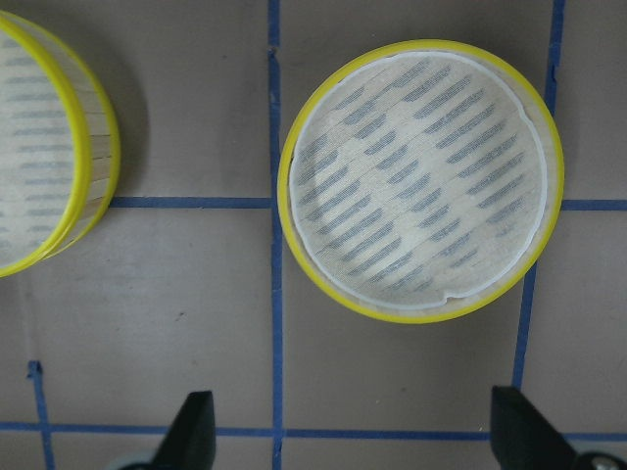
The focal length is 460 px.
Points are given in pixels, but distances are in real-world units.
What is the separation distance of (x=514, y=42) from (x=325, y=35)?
16.0 centimetres

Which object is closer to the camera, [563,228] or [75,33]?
[75,33]

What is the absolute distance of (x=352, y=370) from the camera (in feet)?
1.493

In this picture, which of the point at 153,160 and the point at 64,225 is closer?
the point at 64,225

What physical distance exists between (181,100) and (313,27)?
130 mm

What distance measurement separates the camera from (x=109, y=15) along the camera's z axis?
38.7 cm

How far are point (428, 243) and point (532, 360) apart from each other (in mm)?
169

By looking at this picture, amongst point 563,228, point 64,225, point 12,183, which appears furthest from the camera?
point 563,228

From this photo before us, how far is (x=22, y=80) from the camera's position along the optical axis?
373 millimetres

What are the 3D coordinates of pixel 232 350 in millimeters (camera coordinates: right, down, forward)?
(-82, 114, 453)

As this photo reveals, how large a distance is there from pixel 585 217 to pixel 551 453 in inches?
14.38

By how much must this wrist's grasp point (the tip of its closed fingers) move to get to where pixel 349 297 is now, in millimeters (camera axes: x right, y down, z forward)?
(17, -5, 227)

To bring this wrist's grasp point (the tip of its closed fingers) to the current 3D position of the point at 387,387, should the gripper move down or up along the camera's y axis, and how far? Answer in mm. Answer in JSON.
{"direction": "down", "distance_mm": 95}

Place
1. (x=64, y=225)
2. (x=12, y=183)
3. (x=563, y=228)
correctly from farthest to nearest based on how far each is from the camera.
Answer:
(x=563, y=228)
(x=12, y=183)
(x=64, y=225)

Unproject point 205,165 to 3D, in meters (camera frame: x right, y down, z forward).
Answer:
(-0.100, -0.063, 0.414)

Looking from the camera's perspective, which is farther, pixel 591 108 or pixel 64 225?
pixel 591 108

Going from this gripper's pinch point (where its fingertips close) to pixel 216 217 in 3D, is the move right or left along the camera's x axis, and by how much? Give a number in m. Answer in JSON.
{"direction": "left", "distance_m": 0.104}

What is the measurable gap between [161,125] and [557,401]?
0.467 metres

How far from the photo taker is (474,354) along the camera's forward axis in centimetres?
44.8

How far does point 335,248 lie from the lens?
403 mm

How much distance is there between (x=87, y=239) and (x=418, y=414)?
369mm

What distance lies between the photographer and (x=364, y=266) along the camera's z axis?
40.7 cm

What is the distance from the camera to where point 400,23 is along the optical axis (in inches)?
15.18

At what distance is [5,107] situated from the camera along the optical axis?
1.241 feet

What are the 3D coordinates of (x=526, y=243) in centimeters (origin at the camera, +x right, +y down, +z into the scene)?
(17.7, 0.7, 38.3)

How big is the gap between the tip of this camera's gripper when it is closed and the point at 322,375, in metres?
0.308

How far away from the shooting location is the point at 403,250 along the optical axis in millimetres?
403
